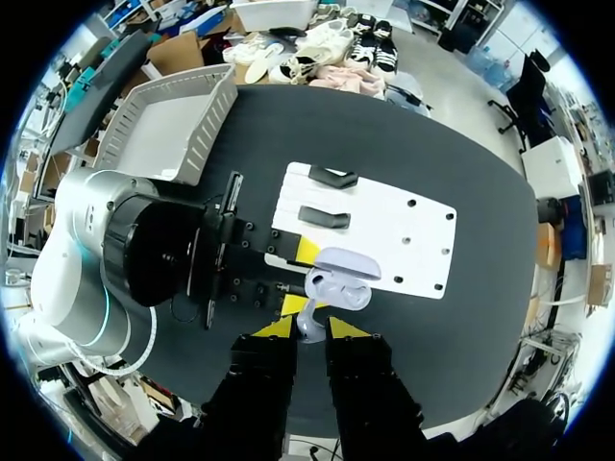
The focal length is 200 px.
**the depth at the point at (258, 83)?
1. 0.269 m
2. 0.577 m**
2.

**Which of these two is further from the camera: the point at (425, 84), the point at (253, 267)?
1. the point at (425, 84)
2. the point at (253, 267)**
1.

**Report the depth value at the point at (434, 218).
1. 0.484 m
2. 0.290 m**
2.

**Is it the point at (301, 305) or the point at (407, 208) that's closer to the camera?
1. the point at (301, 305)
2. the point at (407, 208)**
1.

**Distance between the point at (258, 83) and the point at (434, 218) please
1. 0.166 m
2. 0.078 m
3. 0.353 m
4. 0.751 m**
4.

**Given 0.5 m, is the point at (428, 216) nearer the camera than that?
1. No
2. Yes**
2.

